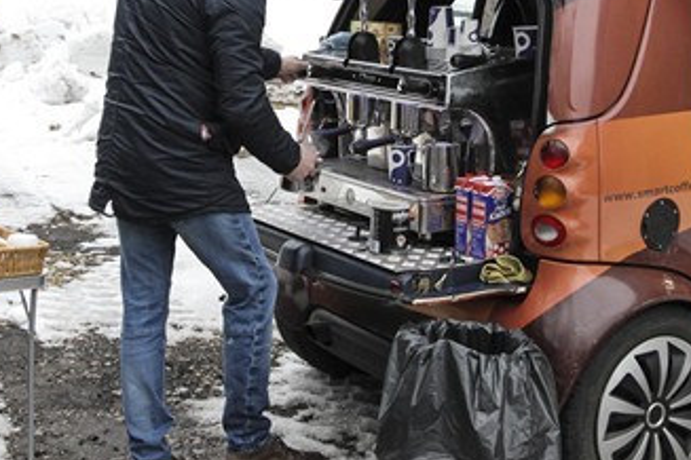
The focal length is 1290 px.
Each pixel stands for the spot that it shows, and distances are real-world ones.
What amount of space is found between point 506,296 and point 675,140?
0.78 m

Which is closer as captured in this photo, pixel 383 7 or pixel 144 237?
pixel 144 237

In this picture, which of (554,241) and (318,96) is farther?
(318,96)

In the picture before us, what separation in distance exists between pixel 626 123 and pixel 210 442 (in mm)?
1989

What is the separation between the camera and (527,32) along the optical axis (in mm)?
4621

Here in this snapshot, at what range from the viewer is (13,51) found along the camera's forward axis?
12.4 meters

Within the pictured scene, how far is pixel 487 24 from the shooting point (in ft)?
16.3

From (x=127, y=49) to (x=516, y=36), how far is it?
55.5 inches

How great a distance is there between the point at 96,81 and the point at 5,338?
19.1 ft

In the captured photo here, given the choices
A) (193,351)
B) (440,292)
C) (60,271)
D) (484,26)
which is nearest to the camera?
(440,292)

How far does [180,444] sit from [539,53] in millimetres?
2010

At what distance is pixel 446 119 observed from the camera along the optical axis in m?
4.68

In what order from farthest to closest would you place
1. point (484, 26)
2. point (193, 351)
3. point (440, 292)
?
1. point (193, 351)
2. point (484, 26)
3. point (440, 292)

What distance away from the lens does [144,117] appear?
4.23 meters

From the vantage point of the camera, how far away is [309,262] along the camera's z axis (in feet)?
15.4

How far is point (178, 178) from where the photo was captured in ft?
13.9

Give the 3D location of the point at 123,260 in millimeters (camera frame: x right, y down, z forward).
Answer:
(-769, 105, 4481)

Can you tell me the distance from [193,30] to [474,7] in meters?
1.38

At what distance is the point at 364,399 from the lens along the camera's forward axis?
5.49m

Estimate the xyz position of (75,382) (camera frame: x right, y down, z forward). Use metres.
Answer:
(-1.16, 0.65, 5.57)

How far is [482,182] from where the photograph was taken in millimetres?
4337

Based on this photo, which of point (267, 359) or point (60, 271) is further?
point (60, 271)

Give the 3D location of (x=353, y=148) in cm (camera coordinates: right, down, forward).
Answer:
(3, -31, 494)
